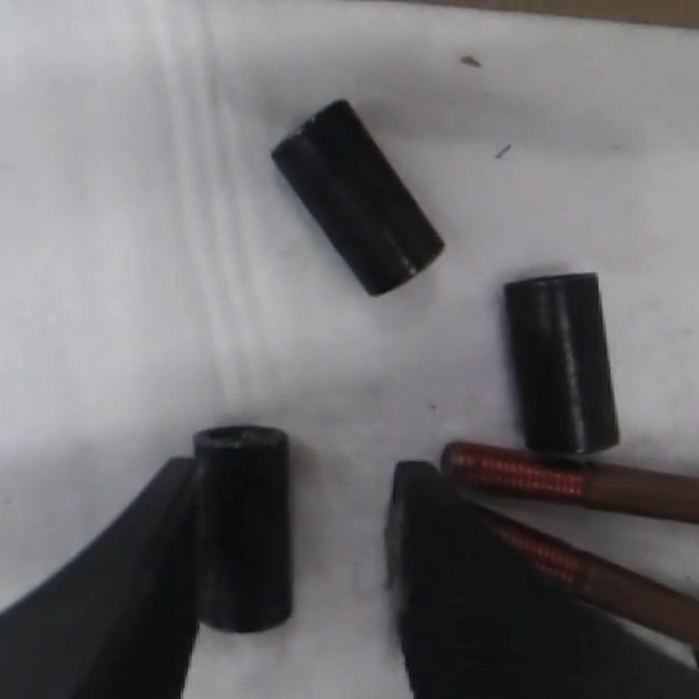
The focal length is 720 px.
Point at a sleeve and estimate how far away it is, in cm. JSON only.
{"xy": [243, 529], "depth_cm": 12.7}
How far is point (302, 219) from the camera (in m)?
0.14
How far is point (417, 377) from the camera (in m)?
0.15
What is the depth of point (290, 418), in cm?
14.6
